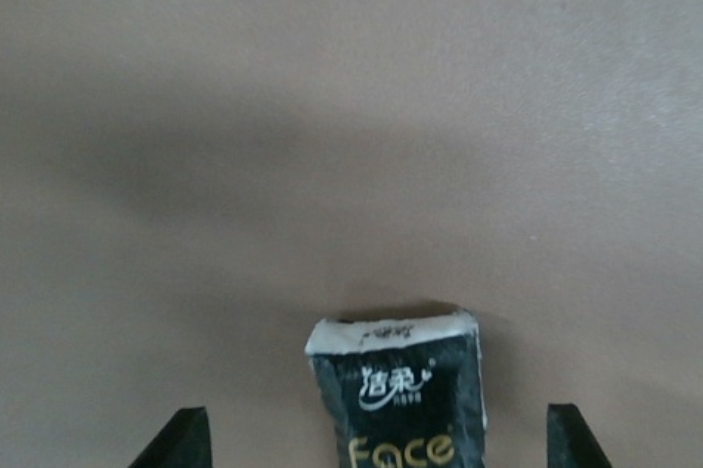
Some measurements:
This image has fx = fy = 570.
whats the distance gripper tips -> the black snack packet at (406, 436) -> 10 mm in a straight line.
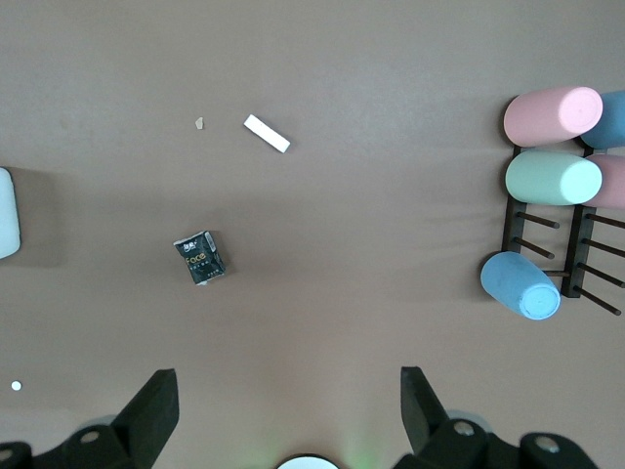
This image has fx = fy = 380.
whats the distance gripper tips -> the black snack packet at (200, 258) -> 443 mm in a straight line.
